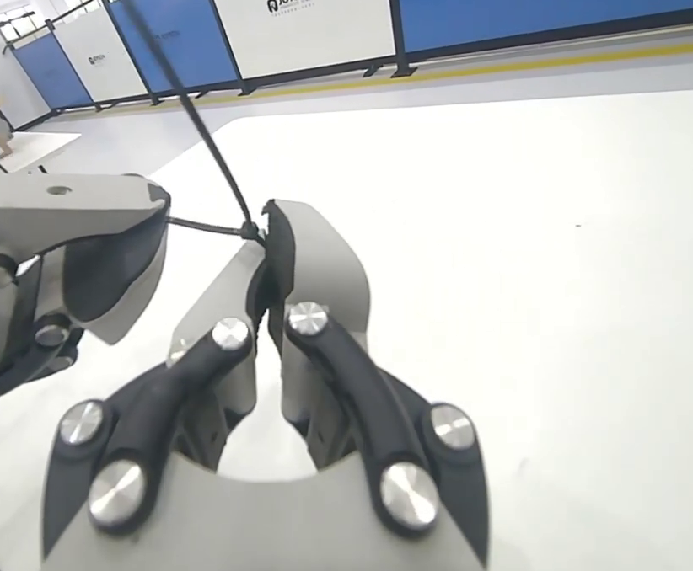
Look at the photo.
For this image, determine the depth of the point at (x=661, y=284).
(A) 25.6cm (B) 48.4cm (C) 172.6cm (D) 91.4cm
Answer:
A
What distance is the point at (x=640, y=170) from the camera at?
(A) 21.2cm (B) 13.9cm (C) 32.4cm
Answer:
C
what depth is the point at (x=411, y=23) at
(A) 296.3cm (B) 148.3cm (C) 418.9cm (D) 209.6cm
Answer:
D
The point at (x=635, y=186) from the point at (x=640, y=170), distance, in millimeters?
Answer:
22mm
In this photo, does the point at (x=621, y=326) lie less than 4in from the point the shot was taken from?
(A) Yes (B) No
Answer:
B
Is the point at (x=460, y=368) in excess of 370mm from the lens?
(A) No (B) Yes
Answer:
A
